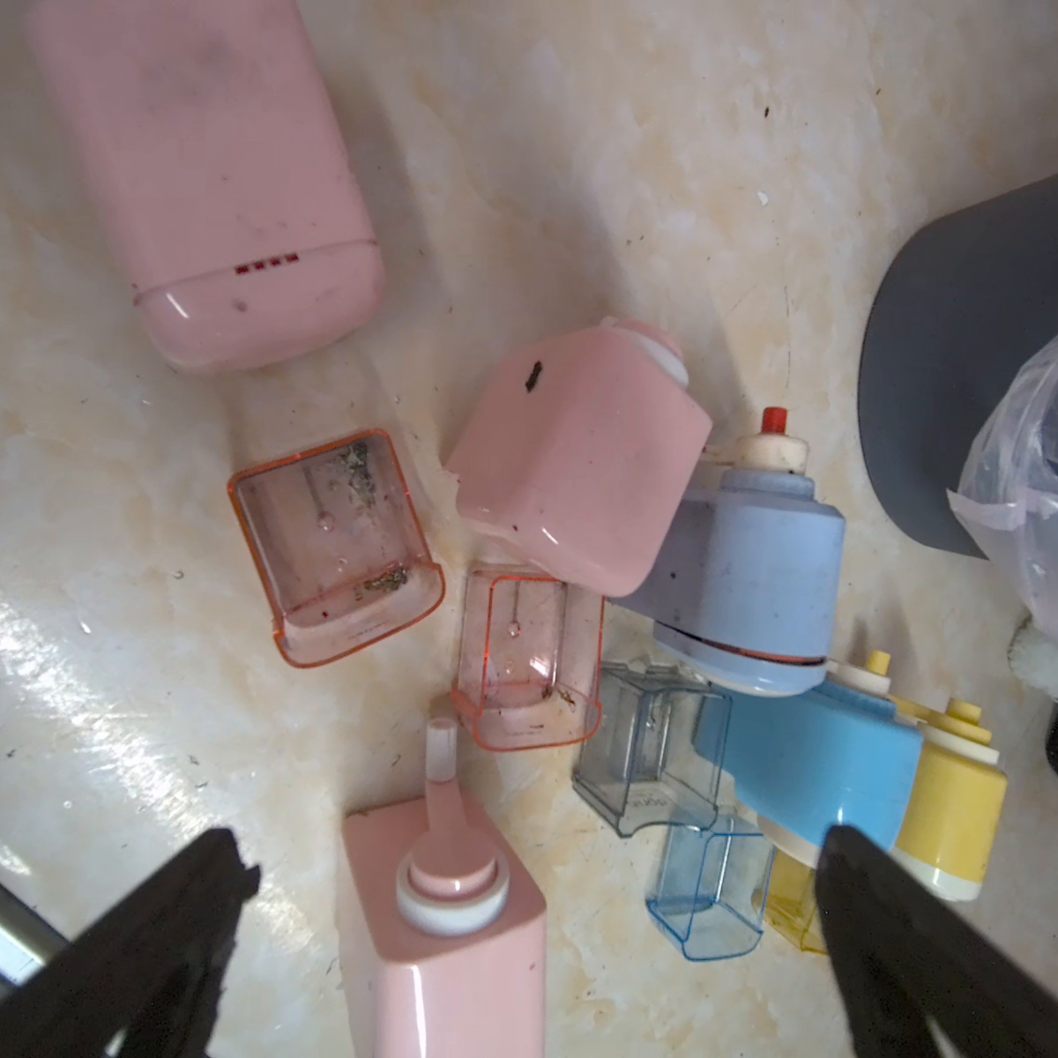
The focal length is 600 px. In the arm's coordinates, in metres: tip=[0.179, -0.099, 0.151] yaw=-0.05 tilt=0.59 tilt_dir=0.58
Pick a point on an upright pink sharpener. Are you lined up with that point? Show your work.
Upright pink sharpener: at (443, 953)
Where the gripper would land: (341, 619)
Offset right in the picture ≈ 0.011 m
Offset up in the picture ≈ -0.074 m
Picture right, in the arm's axes = (cos(yaw), sin(yaw)) = (cos(-0.05), sin(-0.05)) = (0.999, -0.050)
Picture up, in the arm's axes = (-sin(yaw), cos(yaw)) = (0.050, 0.999)
Move = offset right × picture right + offset up × picture up = 0.011 × (0.999, -0.050) + (-0.074) × (0.050, 0.999) = (0.007, -0.074) m
Target = tip + move = (0.179, -0.099) + (0.007, -0.074) = (0.186, -0.173) m
Distance to move = √(0.007² + (-0.074)²) = 0.074 m
Lined up (within 0.02 m)? 0.074 ≥ 0.02, so no
